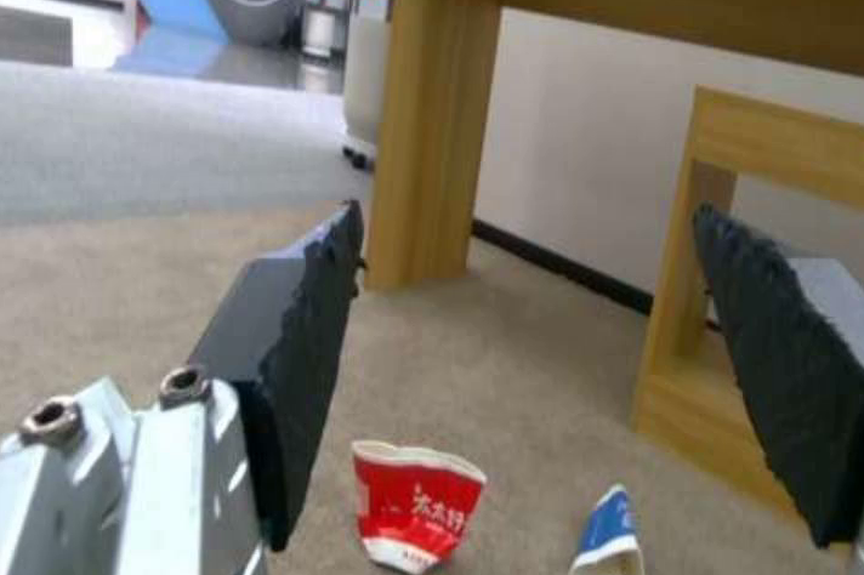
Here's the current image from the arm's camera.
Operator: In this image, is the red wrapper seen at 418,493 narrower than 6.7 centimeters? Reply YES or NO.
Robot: NO
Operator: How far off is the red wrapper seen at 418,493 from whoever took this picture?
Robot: Roughly 69.6 centimeters
